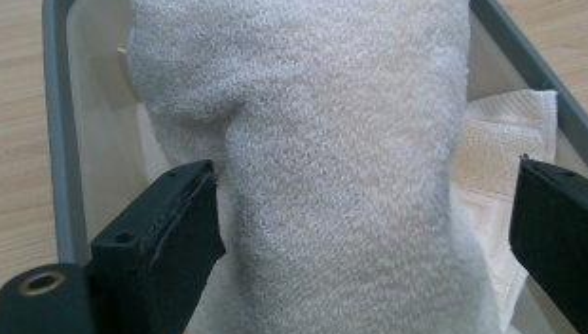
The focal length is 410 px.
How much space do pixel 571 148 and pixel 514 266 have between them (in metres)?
0.056

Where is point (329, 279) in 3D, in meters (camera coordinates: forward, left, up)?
(0.095, -0.008, -0.026)

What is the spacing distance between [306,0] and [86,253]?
0.103 meters

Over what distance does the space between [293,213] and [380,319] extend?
0.032m

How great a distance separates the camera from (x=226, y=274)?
0.348 feet

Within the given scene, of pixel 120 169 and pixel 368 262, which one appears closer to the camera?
pixel 368 262

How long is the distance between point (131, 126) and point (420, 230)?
0.663 feet

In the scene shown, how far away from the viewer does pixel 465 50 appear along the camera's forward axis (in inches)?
4.79

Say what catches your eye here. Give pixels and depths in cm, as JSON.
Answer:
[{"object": "rolled white towel", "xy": [319, 124], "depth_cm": 9.5}, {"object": "flatter white cloth", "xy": [499, 152], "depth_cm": 18.2}, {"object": "grey basket", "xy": [57, 124], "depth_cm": 15.0}]

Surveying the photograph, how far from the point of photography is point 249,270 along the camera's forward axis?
106mm

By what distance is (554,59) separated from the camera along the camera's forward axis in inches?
11.49

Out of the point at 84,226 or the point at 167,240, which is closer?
the point at 167,240

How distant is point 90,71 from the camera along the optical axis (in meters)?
0.200

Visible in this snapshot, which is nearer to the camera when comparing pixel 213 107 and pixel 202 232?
pixel 202 232

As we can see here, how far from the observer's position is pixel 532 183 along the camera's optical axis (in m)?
0.086

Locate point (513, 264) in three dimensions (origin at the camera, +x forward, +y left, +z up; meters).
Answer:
(0.176, -0.097, -0.043)

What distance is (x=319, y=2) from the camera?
99 millimetres

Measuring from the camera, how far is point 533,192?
0.282 feet
